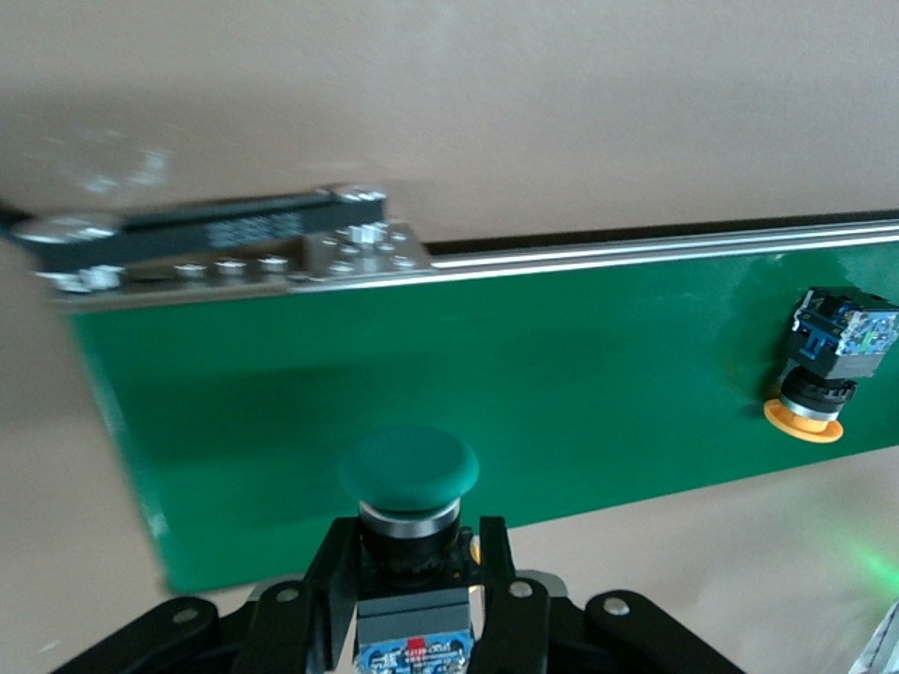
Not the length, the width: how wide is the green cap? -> ~0.037 metres
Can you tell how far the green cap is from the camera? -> ~0.145 metres
